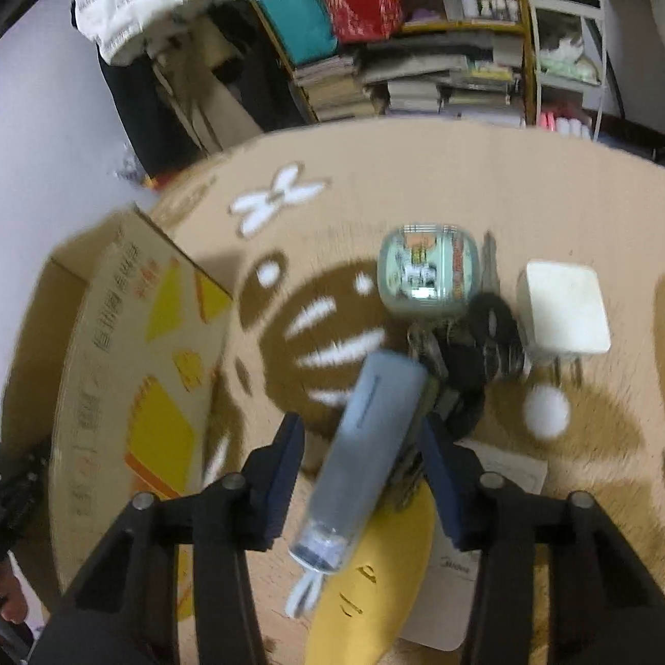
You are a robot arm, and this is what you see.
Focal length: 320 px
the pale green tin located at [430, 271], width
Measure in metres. 0.055 metres
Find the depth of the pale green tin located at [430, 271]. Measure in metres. 0.161 metres
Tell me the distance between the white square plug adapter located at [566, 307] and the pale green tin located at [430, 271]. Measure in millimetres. 74 millimetres
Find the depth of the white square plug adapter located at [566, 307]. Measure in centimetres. 13.5 centimetres
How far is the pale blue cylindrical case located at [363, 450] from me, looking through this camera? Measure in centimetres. 12.5 centimetres
